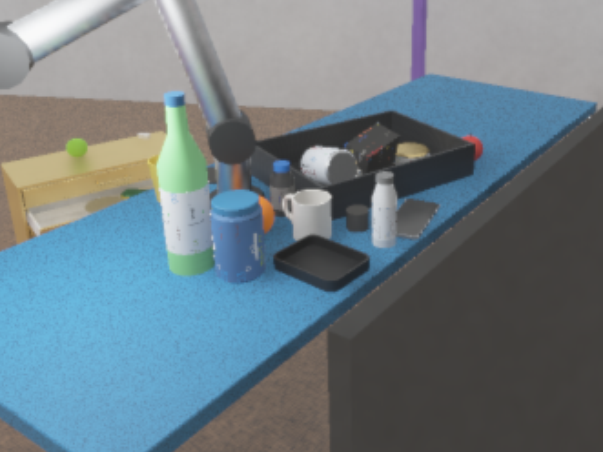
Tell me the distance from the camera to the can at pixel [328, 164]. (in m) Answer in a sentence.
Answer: The can at pixel [328, 164] lies at roughly 1.3 metres from the camera.
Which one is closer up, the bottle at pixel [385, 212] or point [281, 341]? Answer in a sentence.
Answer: Of the bottle at pixel [385, 212] and point [281, 341], the lower depth value goes to point [281, 341].
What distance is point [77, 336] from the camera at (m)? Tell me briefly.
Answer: The distance between the lens and point [77, 336] is 1.1 metres.
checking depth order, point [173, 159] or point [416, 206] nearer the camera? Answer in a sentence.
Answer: Between point [173, 159] and point [416, 206], the one that comes first in depth is point [173, 159].
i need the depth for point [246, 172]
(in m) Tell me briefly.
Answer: The camera sees point [246, 172] at a depth of 1.3 metres.
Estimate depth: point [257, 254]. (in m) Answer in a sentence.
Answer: Relative to the camera, point [257, 254] sits at a depth of 1.2 metres.
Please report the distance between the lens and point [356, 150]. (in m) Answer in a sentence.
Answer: From the viewpoint of this photo, point [356, 150] is 1.4 metres away.
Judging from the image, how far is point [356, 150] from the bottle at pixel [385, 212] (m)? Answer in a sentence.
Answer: The distance from point [356, 150] to the bottle at pixel [385, 212] is 0.3 metres.
